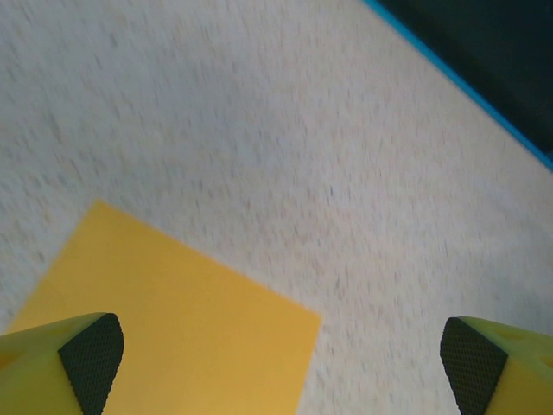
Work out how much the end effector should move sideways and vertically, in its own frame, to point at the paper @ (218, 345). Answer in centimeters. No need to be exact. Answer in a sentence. To center the paper @ (218, 345) on the tool axis, the gripper moves 4 cm to the left and 11 cm down.
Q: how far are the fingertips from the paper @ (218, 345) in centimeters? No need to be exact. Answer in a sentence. The fingertips are 15 cm from the paper @ (218, 345).
